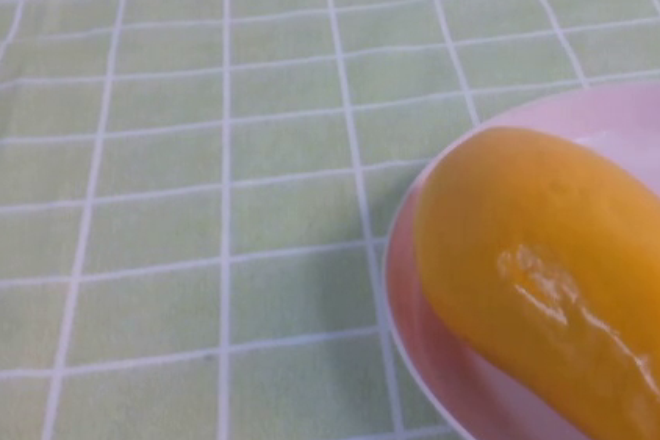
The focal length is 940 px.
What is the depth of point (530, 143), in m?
0.269
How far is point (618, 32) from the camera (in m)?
0.410
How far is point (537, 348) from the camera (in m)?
0.232
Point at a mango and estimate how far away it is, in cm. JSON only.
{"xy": [559, 266], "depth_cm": 23.3}
